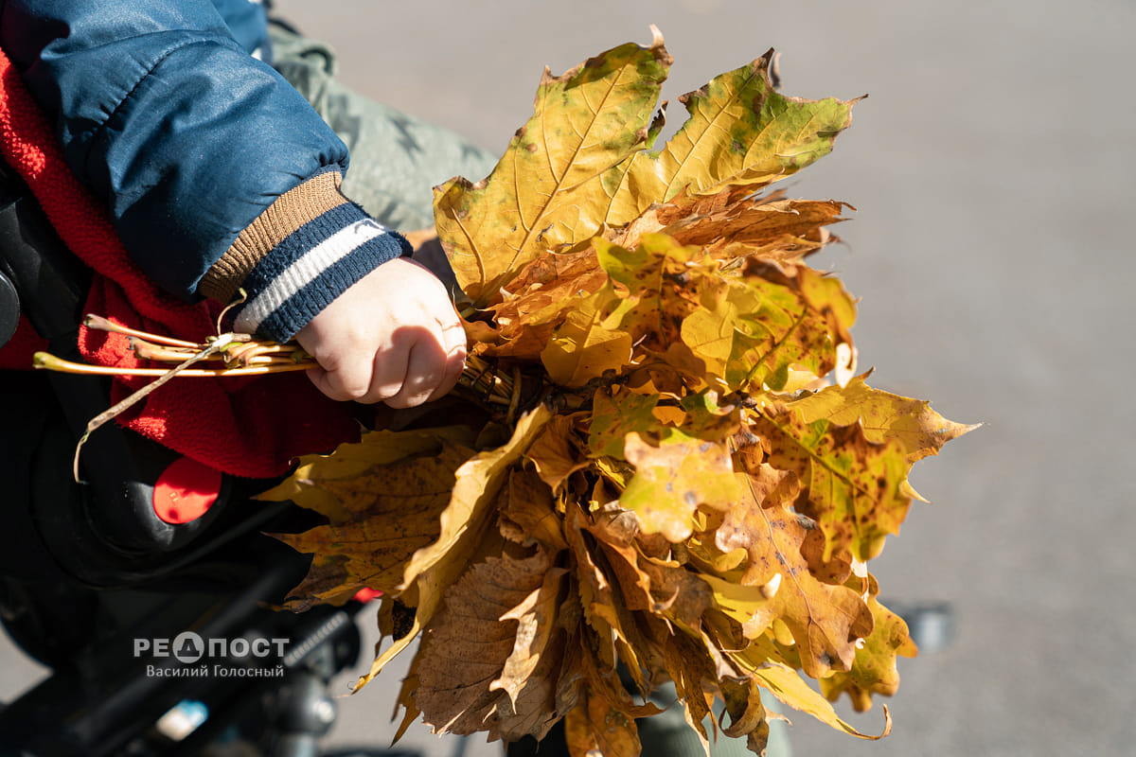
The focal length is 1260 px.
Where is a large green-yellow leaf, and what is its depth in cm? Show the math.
Position in the image: (552, 169)
Edges: (459, 283), (661, 38)
Span in pixels = sqrt((661 - 459)^2 + (283 - 38)^2) = 318 px
Physical span: about 11.7 cm
Distance from the camera = focal length * physical span / span in pixels = 1260 * 11.7 / 318 = 46.4 cm
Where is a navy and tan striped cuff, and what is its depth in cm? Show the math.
Position in the image: (299, 257)
Edges: (217, 299), (369, 217)
Span in pixels = sqrt((369 - 217)^2 + (299 - 217)^2) = 173 px
Physical span: about 6.2 cm
Distance from the camera = focal length * physical span / span in pixels = 1260 * 6.2 / 173 = 45.2 cm
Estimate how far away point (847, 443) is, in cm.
42.1
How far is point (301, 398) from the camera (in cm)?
51.7
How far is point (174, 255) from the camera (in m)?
0.454
